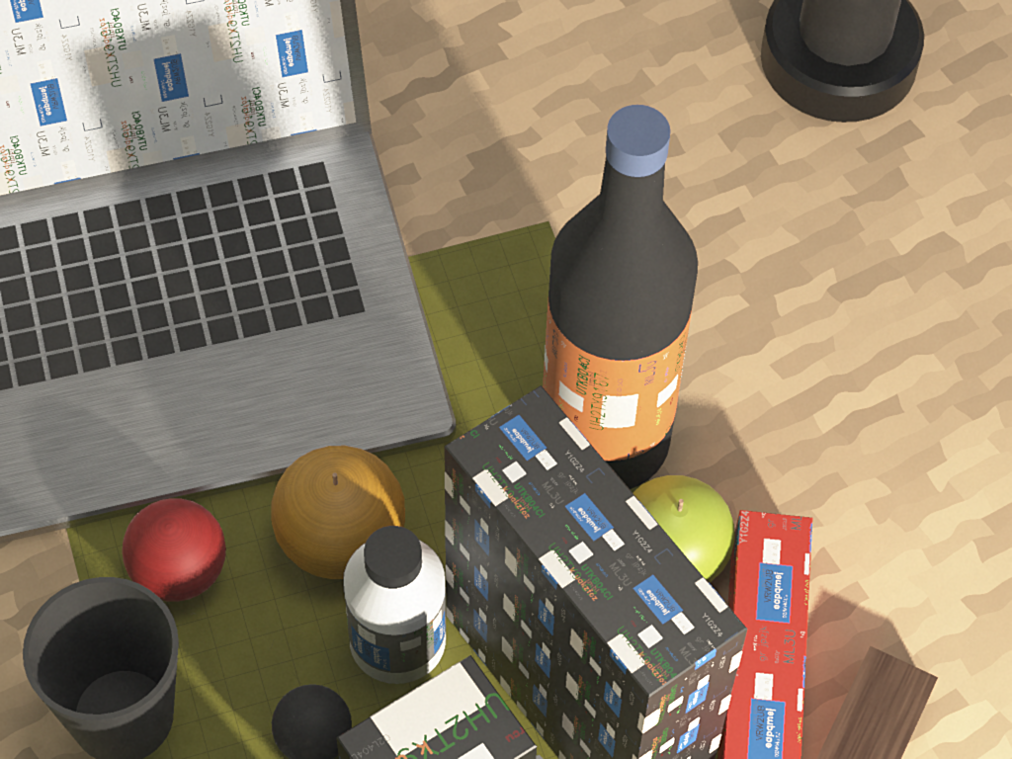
point <424, 197> depth from viewpoint = 1.5m.
further back: point <303, 169> or the bottle at <395, 606> = Point <303, 169>.
distance from camera to the ball at <174, 548> = 1.3m.
Distance (point <303, 169>, the laptop at <194, 257>) = 0.1m.
measured distance point <45, 391> to point <48, 264> = 0.1m.
point <45, 391> compared to point <547, 415>, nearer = Point <547, 415>.
